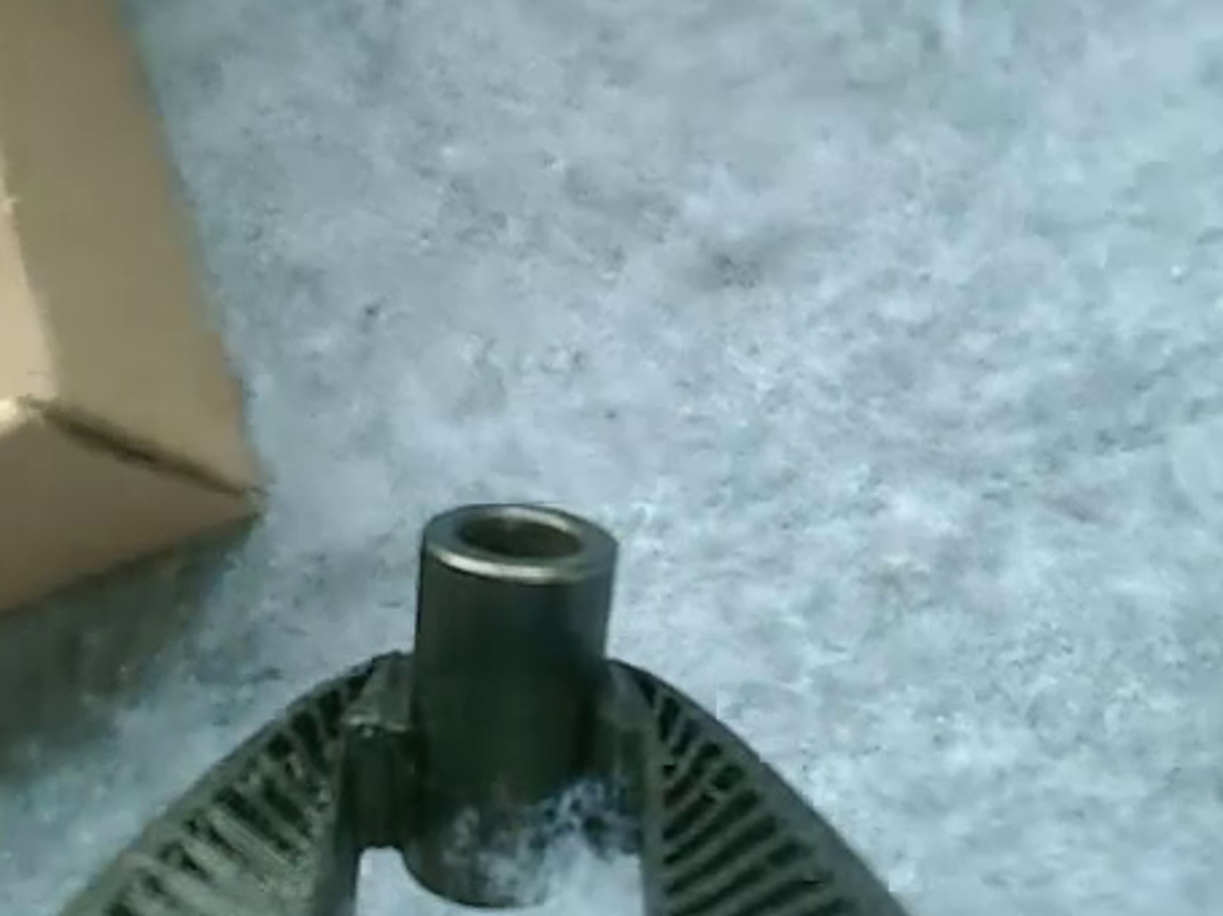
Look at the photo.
Prompt: I'm about to grab the dark cylindrical metal sleeve at (518, 580). How wide is it?
Response: Something like 1.7 centimeters.

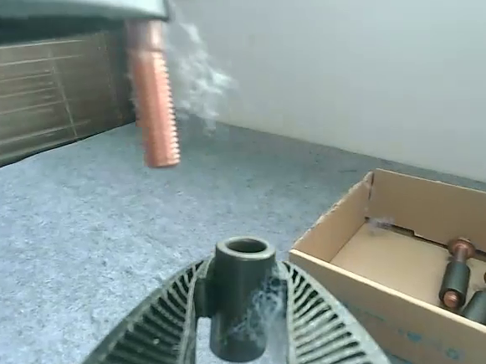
Prompt: I'm about to grab the copper threaded bolt at (154, 110). How wide is it?
Response: Something like 1.0 centimeters.

